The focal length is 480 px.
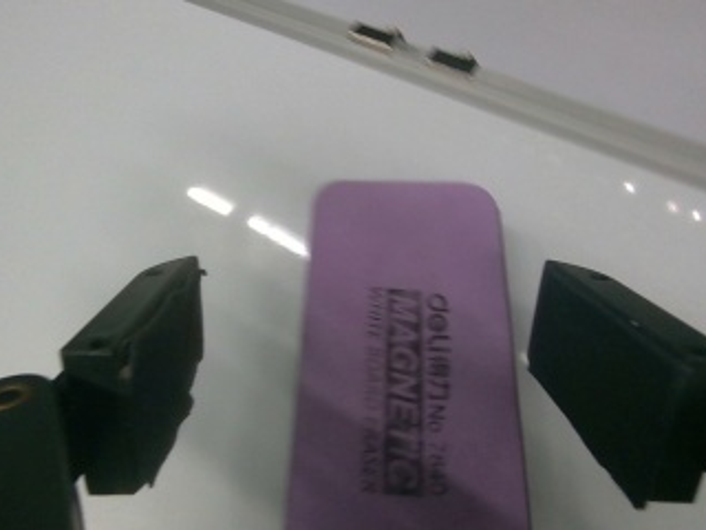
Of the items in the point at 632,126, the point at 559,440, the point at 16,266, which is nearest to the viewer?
the point at 559,440

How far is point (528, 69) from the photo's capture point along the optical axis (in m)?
0.201

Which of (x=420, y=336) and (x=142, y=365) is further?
(x=420, y=336)

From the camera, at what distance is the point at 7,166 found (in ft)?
0.559

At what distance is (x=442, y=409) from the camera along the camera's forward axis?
0.106m

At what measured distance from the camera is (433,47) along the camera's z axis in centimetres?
19.2

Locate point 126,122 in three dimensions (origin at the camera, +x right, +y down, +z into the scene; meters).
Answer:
(-0.087, -0.055, 0.178)

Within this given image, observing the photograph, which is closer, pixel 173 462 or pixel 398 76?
pixel 173 462

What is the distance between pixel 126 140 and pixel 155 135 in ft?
0.036

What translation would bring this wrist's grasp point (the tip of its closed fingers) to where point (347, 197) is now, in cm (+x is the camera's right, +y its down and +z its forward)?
(-0.2, -2.4, 1.6)

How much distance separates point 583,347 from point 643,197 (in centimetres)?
10.2

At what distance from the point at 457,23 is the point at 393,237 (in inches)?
5.46

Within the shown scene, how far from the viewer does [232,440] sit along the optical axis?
131 millimetres

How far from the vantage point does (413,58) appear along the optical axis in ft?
0.620

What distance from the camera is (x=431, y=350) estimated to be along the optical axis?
11.1 cm

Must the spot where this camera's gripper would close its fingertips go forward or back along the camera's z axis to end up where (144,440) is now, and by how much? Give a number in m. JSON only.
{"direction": "back", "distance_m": 0.045}

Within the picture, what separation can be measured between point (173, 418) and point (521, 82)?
169 mm

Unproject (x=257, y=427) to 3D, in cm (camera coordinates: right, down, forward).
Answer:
(-2.7, 4.5, 13.3)

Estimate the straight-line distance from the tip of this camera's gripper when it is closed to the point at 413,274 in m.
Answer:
0.016

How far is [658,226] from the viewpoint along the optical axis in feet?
0.525

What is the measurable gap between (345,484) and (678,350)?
0.065 metres

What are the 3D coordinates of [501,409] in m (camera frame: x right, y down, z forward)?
(0.032, 0.031, 0.106)

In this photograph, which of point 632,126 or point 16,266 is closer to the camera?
point 16,266

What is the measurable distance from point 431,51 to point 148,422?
0.173 meters

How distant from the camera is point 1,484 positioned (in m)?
0.045

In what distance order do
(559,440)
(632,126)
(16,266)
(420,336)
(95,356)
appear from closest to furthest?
(95,356)
(420,336)
(559,440)
(16,266)
(632,126)

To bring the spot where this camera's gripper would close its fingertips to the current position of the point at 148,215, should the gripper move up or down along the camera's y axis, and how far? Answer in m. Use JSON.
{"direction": "up", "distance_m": 0.024}
